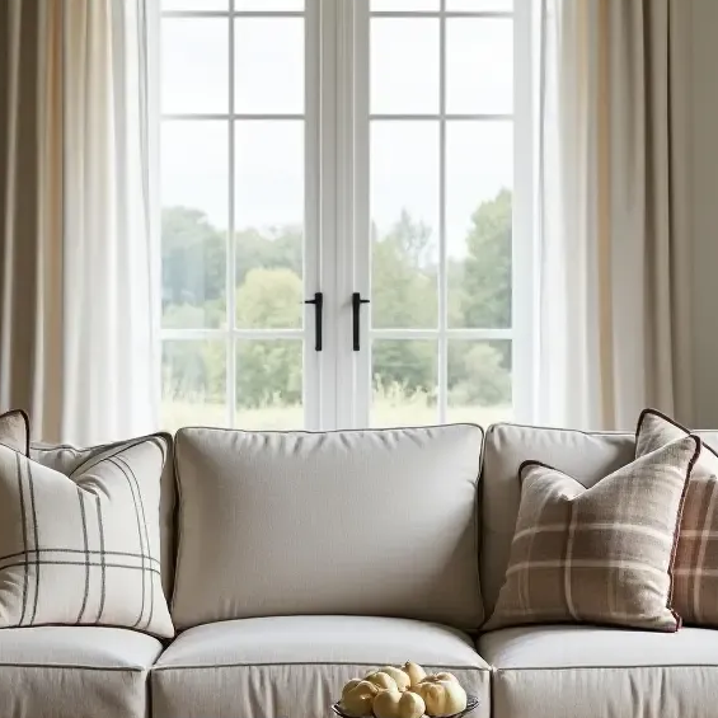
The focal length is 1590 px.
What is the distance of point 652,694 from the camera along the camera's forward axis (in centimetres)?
316

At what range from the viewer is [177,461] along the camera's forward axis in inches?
154

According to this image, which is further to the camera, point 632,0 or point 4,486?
point 632,0

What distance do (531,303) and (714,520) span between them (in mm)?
1158

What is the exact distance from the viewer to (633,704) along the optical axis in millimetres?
3161

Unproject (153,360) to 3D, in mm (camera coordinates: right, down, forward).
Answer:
(-569, 4, 4403)

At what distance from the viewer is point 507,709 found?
3.18 meters

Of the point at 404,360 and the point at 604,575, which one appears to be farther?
the point at 404,360

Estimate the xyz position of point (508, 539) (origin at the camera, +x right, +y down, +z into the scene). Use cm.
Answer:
(36, 43, 382)

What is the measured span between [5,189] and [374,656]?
5.98 ft

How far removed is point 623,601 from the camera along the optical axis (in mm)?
3423

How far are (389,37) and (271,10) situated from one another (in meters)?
0.34

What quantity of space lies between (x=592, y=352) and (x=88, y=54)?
1.59 metres

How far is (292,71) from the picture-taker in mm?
4542

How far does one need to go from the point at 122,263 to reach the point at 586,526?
155cm

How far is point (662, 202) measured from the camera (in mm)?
4359

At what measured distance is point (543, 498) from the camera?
12.0 feet

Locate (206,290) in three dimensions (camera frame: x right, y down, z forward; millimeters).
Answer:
(-433, -194, 4538)

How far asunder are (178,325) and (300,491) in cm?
91

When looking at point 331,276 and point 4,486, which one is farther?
point 331,276

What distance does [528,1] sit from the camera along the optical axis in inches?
180
